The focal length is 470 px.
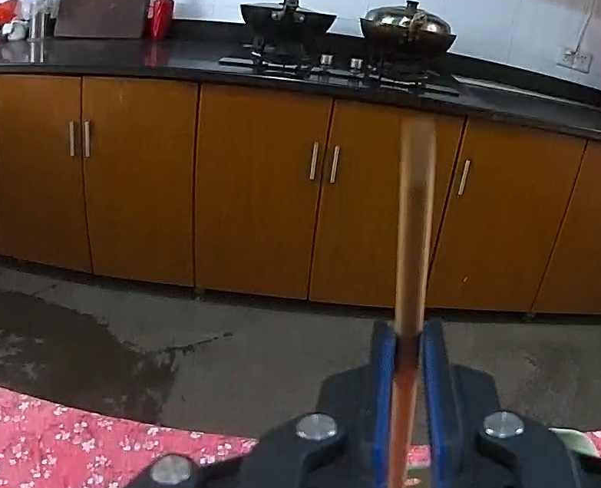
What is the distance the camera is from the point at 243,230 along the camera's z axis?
144.7 centimetres

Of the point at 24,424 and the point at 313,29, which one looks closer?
the point at 24,424

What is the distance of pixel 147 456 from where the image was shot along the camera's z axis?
1.132ft

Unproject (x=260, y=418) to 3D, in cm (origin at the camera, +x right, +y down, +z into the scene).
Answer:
(-11.9, 45.4, 118.0)

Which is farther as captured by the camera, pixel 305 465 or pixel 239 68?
pixel 239 68

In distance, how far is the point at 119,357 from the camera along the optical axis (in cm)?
131.3

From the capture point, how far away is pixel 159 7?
157.7cm

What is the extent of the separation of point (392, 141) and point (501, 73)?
0.771 m

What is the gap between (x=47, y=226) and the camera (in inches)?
58.09

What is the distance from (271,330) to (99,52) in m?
1.076

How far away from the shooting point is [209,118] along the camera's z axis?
1.283m

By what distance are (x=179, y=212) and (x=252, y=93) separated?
0.433m

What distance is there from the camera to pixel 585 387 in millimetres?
1293

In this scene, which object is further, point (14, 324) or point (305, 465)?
point (14, 324)

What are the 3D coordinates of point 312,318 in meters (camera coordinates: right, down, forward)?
(0.035, 0.249, 1.583)

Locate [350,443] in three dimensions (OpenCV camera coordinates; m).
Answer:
(0.007, 0.035, 0.077)

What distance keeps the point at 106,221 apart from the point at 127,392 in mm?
553

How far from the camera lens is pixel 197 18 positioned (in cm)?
166.9

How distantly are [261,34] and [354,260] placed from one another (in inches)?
30.56

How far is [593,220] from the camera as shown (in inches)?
53.66

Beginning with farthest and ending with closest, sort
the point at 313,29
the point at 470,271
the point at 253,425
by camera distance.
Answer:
the point at 470,271
the point at 313,29
the point at 253,425

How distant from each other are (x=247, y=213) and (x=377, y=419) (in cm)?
135.4

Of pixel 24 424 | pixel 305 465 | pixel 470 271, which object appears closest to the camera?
pixel 305 465
